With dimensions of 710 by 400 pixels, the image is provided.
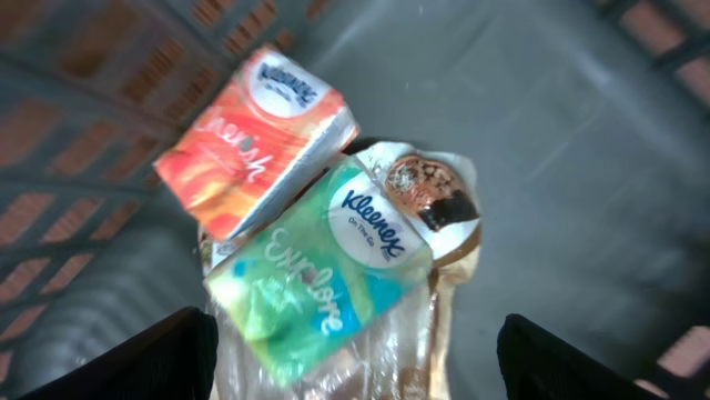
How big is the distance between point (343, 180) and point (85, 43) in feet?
0.284

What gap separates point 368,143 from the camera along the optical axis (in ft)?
0.631

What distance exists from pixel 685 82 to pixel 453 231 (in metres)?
0.128

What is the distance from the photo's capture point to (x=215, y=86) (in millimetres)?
154

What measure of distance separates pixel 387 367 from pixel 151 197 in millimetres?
138

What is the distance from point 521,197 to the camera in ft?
0.622

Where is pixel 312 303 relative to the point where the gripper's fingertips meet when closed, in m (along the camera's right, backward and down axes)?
(-0.015, -0.034, 0.003)

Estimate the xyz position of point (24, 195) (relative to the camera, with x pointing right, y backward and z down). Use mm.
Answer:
(-112, -121, -2)

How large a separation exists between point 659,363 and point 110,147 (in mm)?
255

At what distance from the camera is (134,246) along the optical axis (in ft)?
0.633

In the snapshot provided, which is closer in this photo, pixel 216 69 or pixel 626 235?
pixel 216 69

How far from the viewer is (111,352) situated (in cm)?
6.8

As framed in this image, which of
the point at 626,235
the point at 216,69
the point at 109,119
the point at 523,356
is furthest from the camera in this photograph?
the point at 626,235

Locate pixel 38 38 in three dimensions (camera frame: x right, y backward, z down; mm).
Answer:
(-78, -88, -40)

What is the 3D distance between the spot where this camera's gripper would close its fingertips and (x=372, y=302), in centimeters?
3.7

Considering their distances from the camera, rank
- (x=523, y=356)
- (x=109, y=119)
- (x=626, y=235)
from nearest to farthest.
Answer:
(x=523, y=356), (x=109, y=119), (x=626, y=235)

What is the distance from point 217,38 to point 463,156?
5.03 inches

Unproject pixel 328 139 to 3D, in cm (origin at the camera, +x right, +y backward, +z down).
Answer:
(-1.2, -15.3, -2.6)

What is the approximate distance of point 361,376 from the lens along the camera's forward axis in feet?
0.489

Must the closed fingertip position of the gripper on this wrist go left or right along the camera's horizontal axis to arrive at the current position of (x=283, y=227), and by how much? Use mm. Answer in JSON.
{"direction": "left", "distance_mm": 26}

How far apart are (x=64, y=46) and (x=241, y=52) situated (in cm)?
6.7

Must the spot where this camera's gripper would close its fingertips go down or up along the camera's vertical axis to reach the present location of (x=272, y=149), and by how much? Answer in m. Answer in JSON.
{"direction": "up", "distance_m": 0.055}

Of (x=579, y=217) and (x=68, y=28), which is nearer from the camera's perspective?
(x=68, y=28)

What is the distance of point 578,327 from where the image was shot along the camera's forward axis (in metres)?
0.187

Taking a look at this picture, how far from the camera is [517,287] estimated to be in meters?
0.190

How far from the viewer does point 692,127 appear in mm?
175

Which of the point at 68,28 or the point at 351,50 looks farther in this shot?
the point at 351,50
